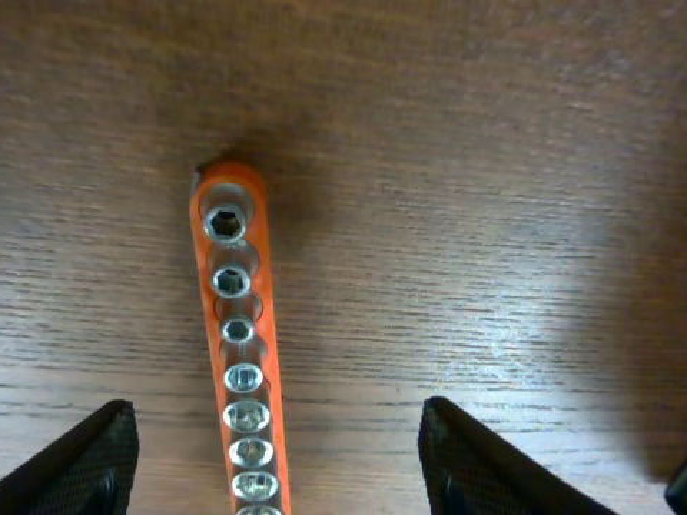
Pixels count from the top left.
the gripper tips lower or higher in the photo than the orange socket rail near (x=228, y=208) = Lower.
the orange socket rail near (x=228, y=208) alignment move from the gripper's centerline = Left 1 centimetre and up 4 centimetres.
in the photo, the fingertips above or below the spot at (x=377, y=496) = Above.
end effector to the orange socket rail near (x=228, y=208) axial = 2 centimetres.
